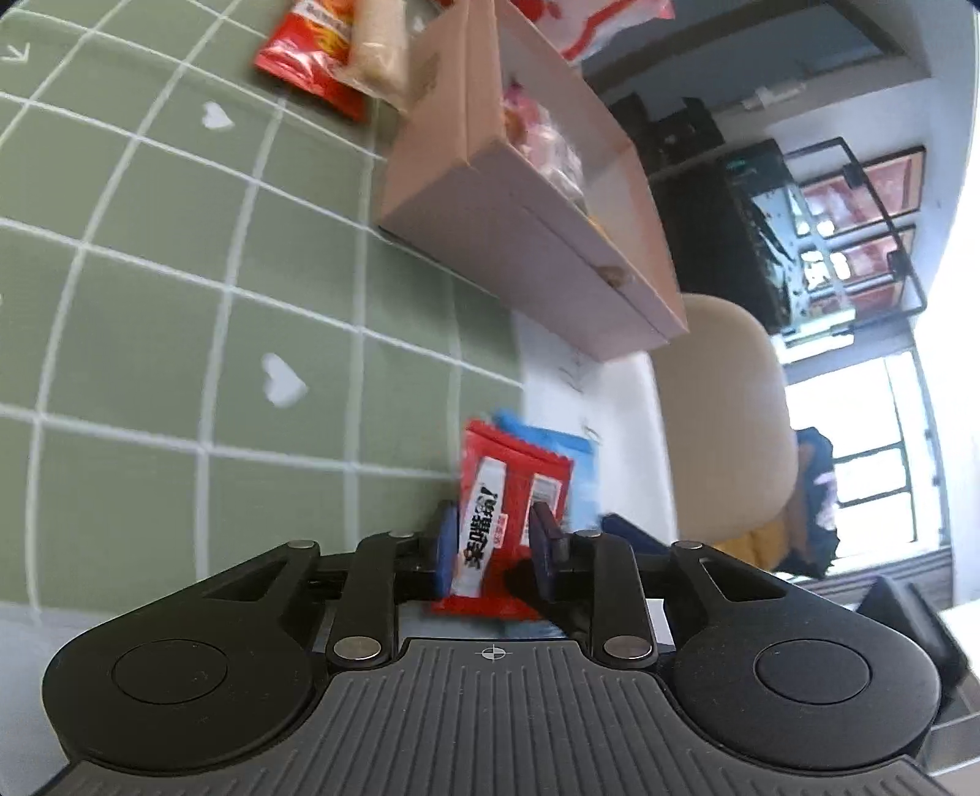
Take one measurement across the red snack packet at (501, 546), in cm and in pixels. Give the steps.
True size ≈ 6.2 cm
Opposite edges: (489, 616), (520, 440)
Size in the image = √((520 − 489)² + (616 − 440)²) = 179 px
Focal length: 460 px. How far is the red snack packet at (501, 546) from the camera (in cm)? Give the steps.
Depth = focal length × true size ÷ size in the image = 460 × 6.2 ÷ 179 = 15.9 cm
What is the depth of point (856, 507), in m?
2.695
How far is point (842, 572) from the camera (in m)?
2.596
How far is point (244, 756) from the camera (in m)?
0.036
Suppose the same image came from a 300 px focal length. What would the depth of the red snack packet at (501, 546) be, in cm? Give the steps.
Depth = focal length × true size ÷ size in the image = 300 × 6.2 ÷ 179 = 10.4 cm
